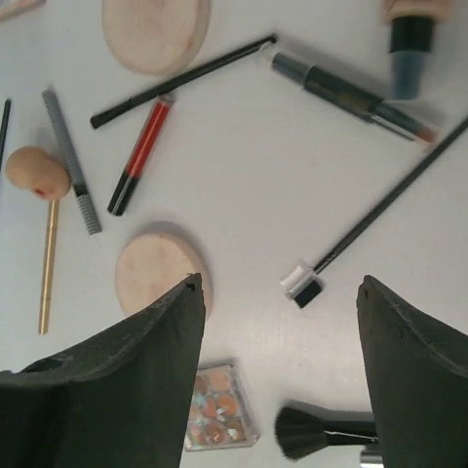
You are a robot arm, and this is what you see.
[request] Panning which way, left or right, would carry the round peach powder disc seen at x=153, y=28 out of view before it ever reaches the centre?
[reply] Right
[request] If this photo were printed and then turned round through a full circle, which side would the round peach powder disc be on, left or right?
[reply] Left
